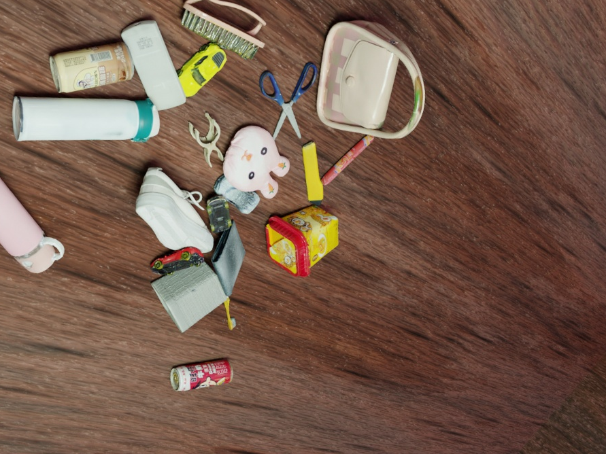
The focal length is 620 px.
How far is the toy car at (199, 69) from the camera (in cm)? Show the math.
Edges: (183, 90), (224, 50)
True span ≈ 9.6 cm
Apparent span = √((224 - 183)² + (90 - 50)²) = 57 px
Depth = focal length · true span / apparent span = 620 · 9.6 / 57 = 104.4 cm
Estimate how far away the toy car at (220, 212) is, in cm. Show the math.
Edges: (214, 195), (222, 232)
True span ≈ 7.1 cm
Apparent span = √((222 - 214)² + (232 - 195)²) = 38 px
Depth = focal length · true span / apparent span = 620 · 7.1 / 38 = 115.8 cm
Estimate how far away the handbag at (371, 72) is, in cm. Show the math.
Edges: (371, 21), (371, 136)
True span ≈ 19.9 cm
Apparent span = 136 - 21 = 115 px
Depth = focal length · true span / apparent span = 620 · 19.9 / 115 = 107.3 cm
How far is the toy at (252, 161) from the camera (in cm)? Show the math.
Edges: (267, 131), (236, 189)
True span ≈ 12.3 cm
Apparent span = √((267 - 236)² + (189 - 131)²) = 66 px
Depth = focal length · true span / apparent span = 620 · 12.3 / 66 = 115.5 cm
